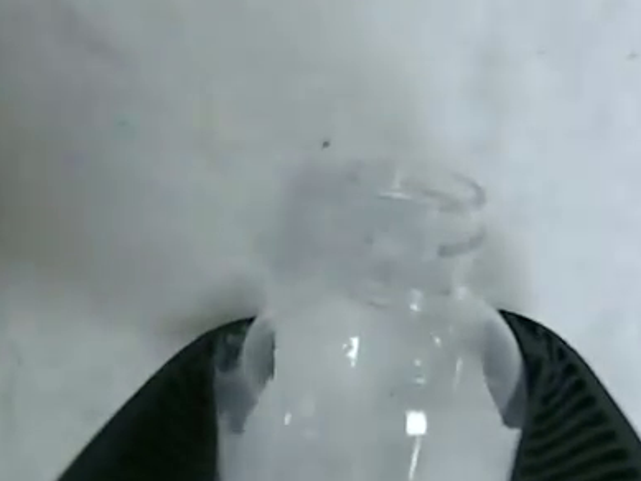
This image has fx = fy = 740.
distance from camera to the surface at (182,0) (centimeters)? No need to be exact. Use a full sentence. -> Seen from the camera, the surface at (182,0) lies at a depth of 12 cm.
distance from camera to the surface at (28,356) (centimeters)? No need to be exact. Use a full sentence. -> Seen from the camera, the surface at (28,356) lies at a depth of 15 cm.
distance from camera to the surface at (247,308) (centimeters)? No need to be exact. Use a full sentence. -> Seen from the camera, the surface at (247,308) lies at a depth of 14 cm.
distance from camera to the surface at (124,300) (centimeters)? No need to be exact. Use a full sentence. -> Seen from the camera, the surface at (124,300) lies at a depth of 15 cm.
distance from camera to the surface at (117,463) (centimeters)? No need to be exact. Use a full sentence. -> Seen from the camera, the surface at (117,463) lies at a depth of 10 cm.
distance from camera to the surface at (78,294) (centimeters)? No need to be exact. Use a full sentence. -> Seen from the camera, the surface at (78,294) lies at a depth of 15 cm.
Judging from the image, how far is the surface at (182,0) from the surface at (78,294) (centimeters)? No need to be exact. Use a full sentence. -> Between the surface at (182,0) and the surface at (78,294), the distance is 6 cm.
